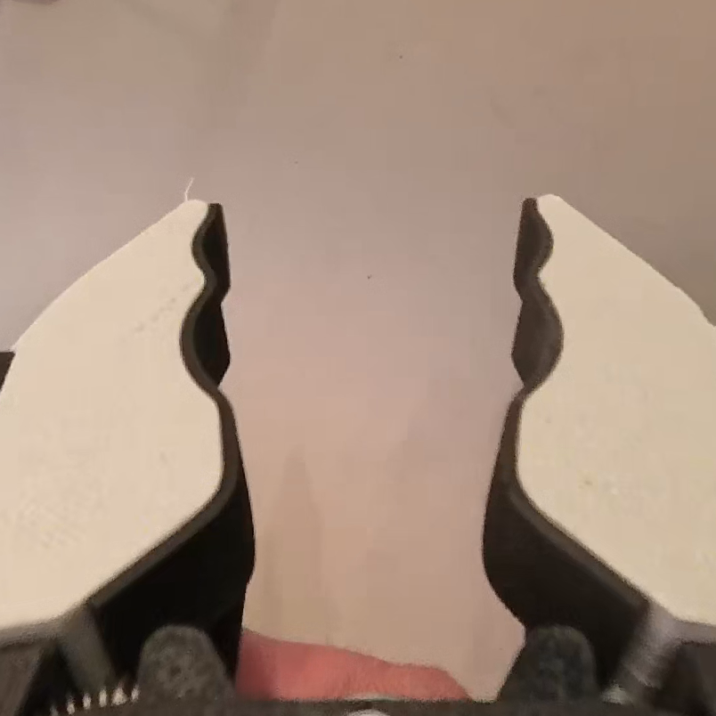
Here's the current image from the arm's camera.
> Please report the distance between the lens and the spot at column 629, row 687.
7.0 cm, roughly.
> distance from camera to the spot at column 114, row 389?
Close to 8.6 cm.
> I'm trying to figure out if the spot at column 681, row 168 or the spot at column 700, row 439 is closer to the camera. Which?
The spot at column 700, row 439, it seems.
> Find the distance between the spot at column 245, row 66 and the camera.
Somewhere near 23.7 cm.
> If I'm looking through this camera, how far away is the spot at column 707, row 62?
Looks like 15.5 cm.
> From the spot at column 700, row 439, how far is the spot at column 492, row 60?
14.0 cm
